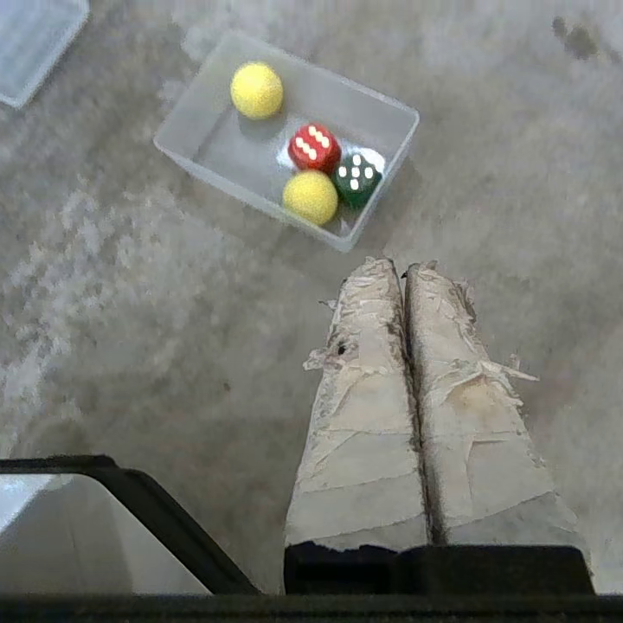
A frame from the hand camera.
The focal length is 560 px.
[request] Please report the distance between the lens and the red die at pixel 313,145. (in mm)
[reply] I'd say 657mm.
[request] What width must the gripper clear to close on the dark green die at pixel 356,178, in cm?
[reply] 5.0cm wide.
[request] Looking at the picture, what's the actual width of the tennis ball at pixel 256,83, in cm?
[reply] The tennis ball at pixel 256,83: about 6.5cm.
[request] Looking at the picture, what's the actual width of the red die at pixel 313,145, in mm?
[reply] That'd be about 61mm.
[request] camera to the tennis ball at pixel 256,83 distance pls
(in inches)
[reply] Depth: 26.6in.
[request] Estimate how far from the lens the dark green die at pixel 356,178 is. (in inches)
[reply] It's 25.5in away.
